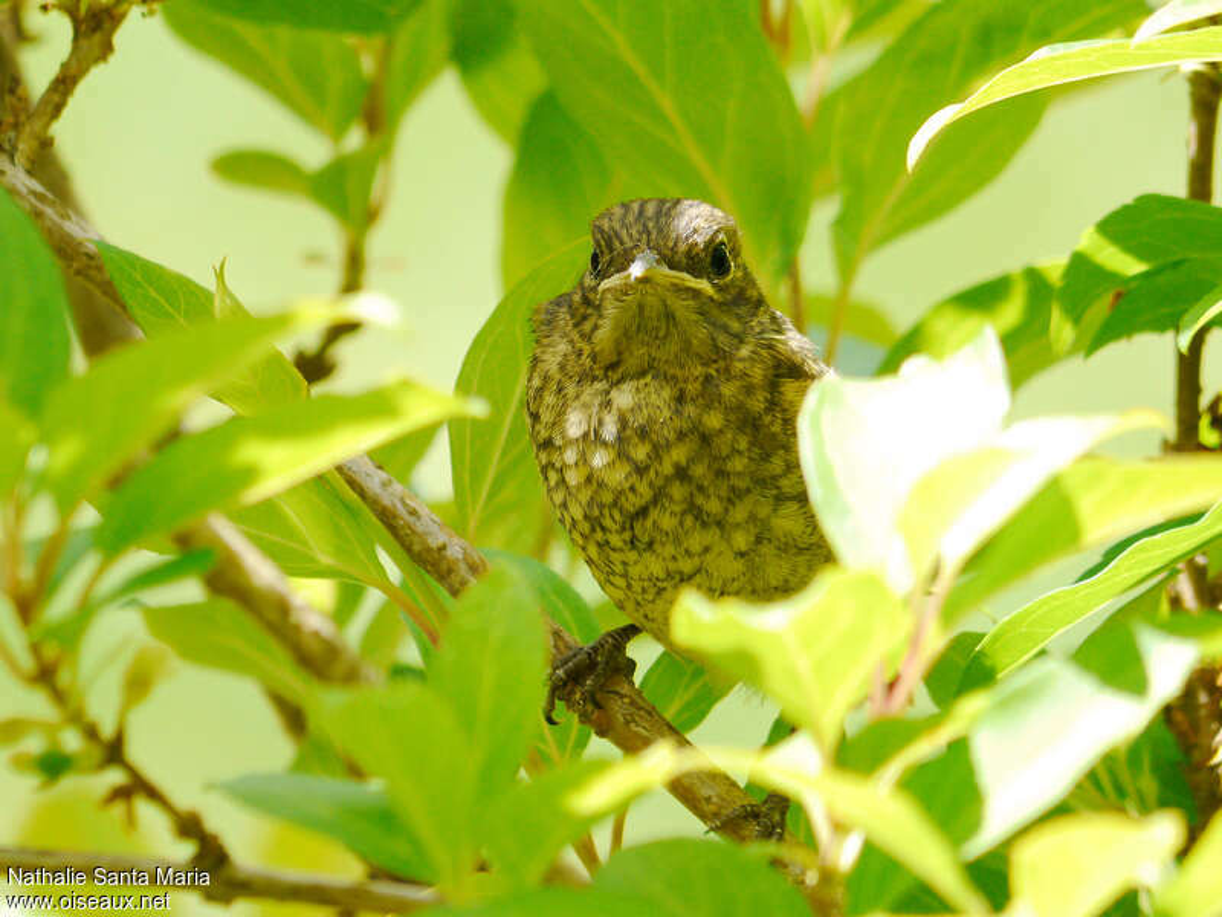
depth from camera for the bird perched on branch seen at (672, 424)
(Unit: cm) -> Approximately 42.8 centimeters.
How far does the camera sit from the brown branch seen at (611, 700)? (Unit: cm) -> Approximately 36.8 centimeters.
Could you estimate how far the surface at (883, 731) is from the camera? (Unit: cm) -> Approximately 26.6 centimeters.
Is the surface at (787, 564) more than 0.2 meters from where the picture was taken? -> Yes.
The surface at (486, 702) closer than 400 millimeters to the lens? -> Yes.
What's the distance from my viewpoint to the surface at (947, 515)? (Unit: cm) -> Approximately 25.7 centimeters.
